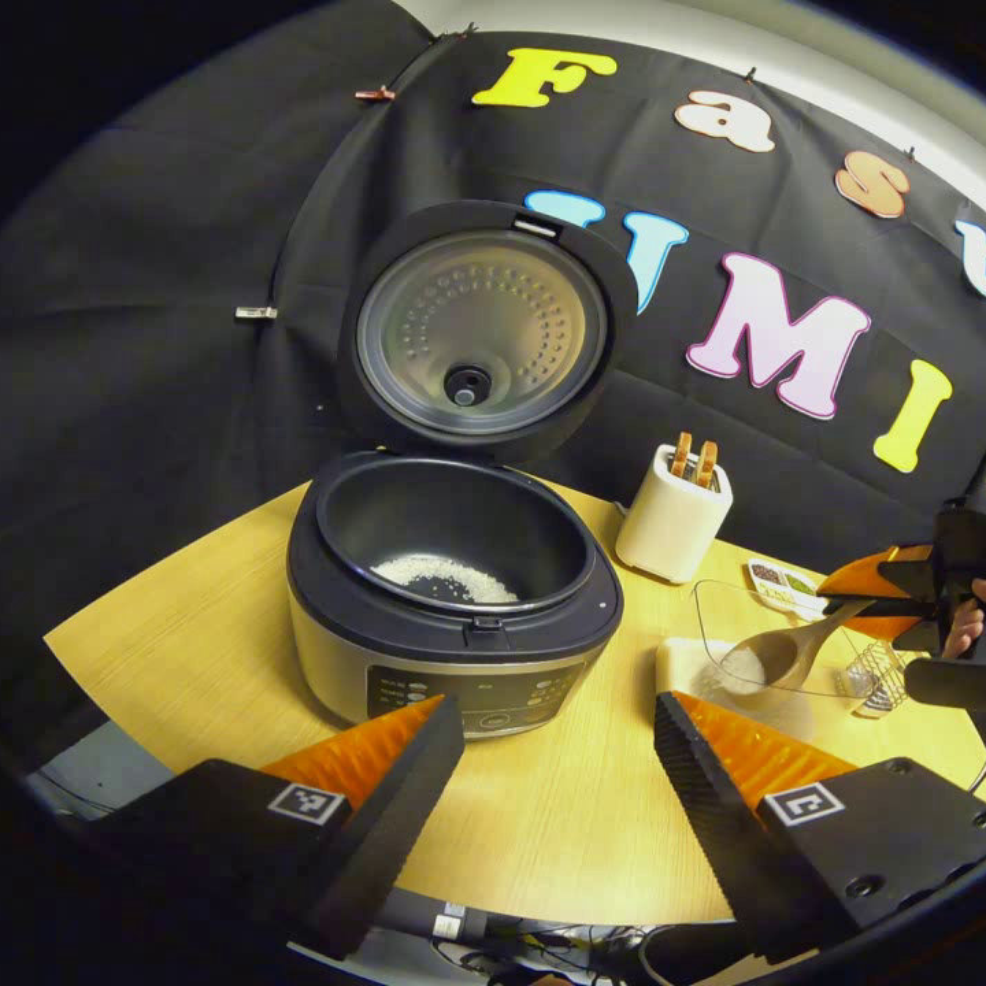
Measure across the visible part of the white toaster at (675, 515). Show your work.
True size ≈ 12.6 cm
Endpoints: (634, 498), (715, 533)
Apparent size = √((715 − 634)² + (533 − 498)²) = 88 px
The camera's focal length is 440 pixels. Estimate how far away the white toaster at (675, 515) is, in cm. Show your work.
Distance = focal length × true size / apparent size = 440 × 12.6 / 88 = 63.0 cm
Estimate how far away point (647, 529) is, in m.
0.601
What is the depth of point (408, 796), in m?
0.083
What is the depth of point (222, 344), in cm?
61.4
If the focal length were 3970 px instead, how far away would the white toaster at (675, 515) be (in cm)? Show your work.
Distance = focal length × true size / apparent size = 3970 × 12.6 / 88 = 568.4 cm
